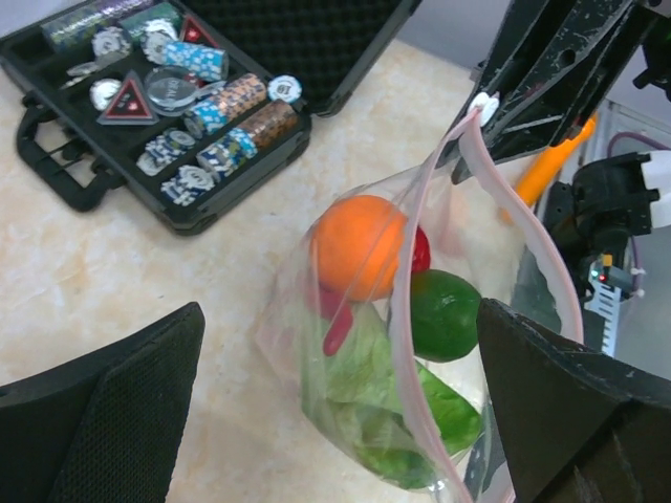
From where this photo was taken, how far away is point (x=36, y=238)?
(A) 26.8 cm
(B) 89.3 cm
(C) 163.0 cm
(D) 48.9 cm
D
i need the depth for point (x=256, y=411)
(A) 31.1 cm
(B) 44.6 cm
B
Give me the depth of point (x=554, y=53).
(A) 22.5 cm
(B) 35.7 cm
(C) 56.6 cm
A
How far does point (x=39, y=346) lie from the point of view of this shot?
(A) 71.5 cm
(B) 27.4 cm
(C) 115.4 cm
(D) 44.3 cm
D
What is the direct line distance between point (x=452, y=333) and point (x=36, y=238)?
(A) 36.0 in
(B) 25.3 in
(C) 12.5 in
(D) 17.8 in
D
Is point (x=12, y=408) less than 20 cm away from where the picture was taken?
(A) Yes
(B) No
A
